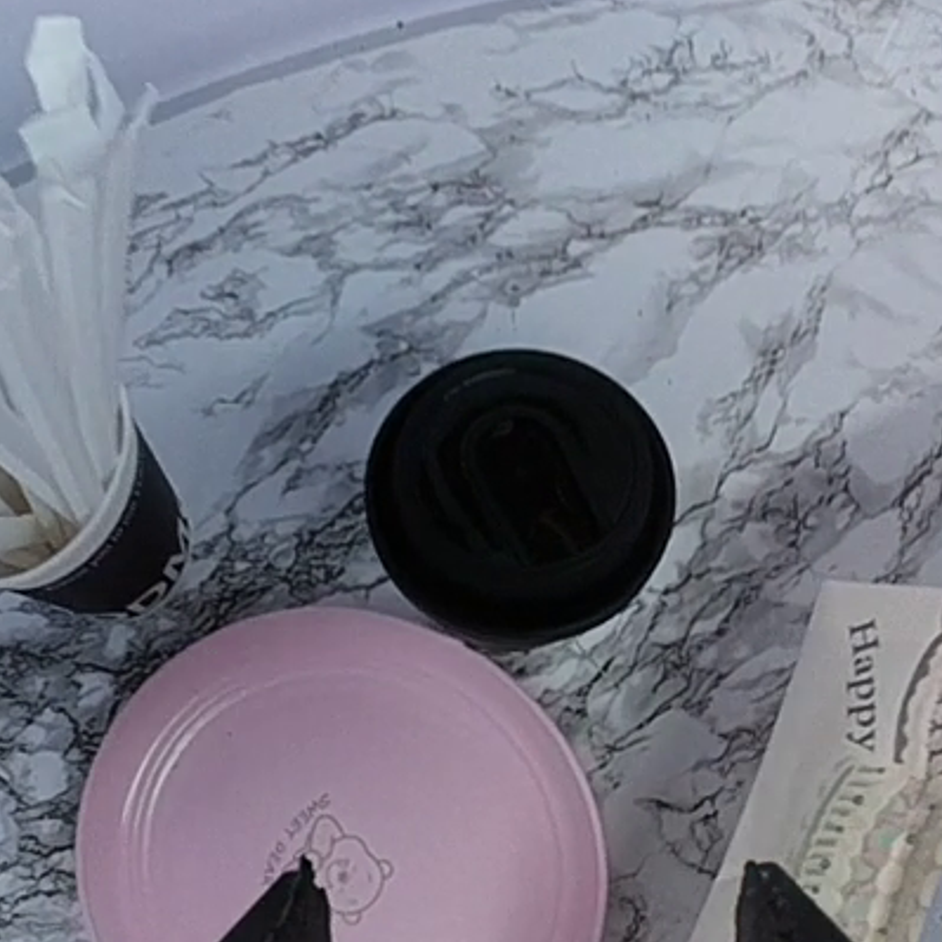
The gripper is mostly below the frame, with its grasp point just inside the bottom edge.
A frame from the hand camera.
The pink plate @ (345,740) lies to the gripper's left.
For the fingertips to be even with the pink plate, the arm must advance 0.17 m.
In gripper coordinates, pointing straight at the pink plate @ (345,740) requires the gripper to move down.
